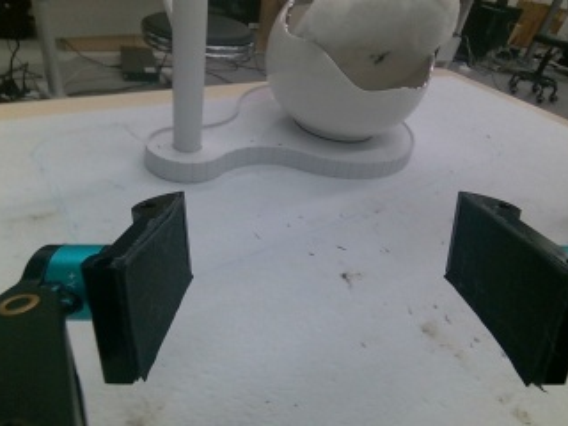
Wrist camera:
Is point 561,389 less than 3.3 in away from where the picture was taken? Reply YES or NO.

NO

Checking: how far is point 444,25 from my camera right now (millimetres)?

Roughly 272 mm

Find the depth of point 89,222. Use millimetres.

Roughly 219 mm

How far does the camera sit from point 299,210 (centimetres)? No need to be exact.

Roughly 26 cm

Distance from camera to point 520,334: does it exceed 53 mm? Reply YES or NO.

YES

